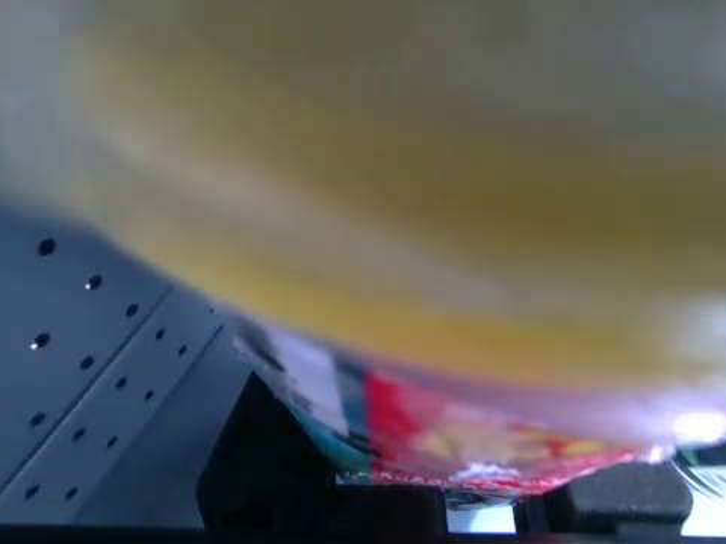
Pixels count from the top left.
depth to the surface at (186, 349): 22 centimeters
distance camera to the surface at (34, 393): 15 centimeters
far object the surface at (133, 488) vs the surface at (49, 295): the surface at (133, 488)
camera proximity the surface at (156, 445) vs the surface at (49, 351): the surface at (49, 351)
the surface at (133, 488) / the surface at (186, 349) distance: 6 centimeters
